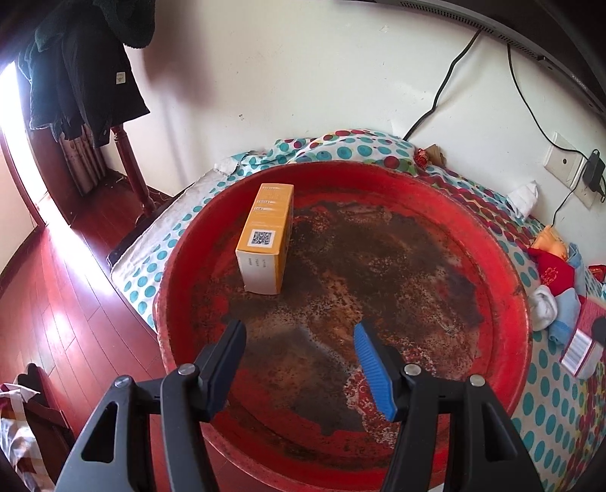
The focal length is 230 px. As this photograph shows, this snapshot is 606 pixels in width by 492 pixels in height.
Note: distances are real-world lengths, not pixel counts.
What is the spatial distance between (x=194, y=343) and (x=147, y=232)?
17.09 inches

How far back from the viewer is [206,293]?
0.634ft

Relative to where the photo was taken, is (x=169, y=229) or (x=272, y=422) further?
(x=169, y=229)

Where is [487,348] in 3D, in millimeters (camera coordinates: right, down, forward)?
(178, 83, 154)

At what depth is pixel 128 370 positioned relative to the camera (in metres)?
0.653

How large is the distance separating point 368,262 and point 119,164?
2194 millimetres

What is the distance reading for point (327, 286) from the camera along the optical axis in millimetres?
202

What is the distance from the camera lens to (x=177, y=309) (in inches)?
6.08

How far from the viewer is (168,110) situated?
68.8cm

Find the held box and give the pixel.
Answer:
(583, 350)

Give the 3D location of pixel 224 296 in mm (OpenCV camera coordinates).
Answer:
(-65, 30, 193)

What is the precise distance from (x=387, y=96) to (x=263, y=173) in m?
0.335

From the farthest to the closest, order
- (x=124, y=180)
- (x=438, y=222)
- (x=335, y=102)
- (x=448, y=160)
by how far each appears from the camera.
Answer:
(x=124, y=180), (x=335, y=102), (x=448, y=160), (x=438, y=222)

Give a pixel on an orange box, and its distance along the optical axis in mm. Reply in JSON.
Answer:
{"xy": [267, 237], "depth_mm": 165}

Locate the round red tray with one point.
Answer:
(509, 280)

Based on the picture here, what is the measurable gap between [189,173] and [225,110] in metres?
0.429

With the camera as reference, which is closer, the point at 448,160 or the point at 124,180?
the point at 448,160

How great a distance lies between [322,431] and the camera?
12.5cm

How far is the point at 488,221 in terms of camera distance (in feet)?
0.917

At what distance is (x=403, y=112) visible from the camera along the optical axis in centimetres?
36.3
